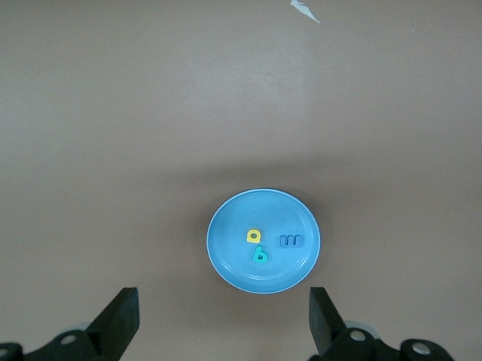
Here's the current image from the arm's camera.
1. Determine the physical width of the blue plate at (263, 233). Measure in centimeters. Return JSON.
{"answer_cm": 19.4}
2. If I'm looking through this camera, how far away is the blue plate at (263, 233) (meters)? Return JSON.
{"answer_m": 0.523}
